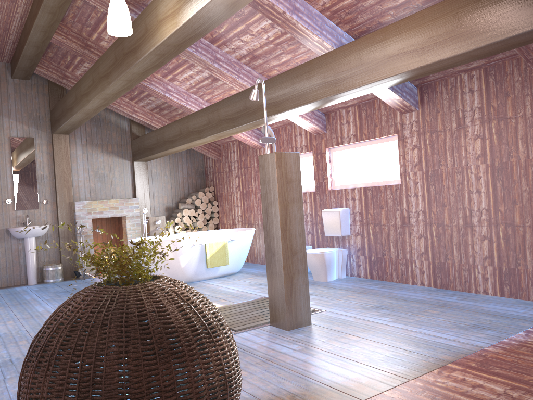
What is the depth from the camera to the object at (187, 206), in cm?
885.3
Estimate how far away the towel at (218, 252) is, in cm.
652.4
